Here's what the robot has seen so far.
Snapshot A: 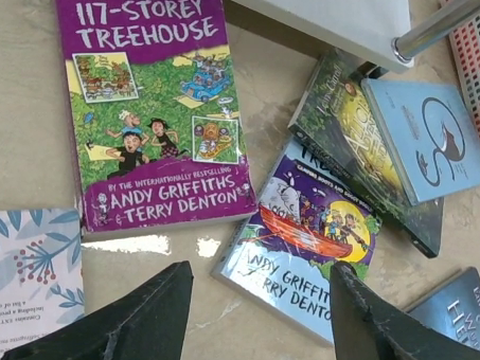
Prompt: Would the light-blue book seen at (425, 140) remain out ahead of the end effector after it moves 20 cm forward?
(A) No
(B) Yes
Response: (B) Yes

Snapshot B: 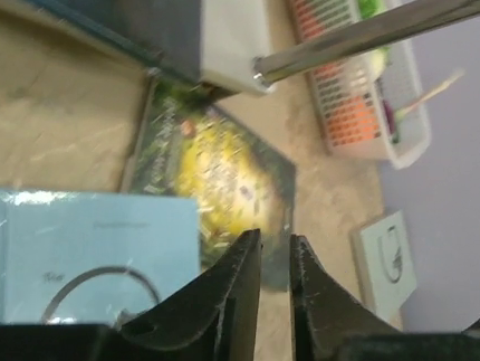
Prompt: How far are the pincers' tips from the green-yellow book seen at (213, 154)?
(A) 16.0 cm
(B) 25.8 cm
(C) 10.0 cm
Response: (B) 25.8 cm

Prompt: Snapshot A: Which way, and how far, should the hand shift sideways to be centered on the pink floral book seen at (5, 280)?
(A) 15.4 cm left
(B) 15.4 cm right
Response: (A) 15.4 cm left

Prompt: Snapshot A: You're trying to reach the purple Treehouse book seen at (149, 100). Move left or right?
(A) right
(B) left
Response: (B) left

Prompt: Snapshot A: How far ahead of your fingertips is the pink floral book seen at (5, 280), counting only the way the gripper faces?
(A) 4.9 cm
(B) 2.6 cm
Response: (A) 4.9 cm

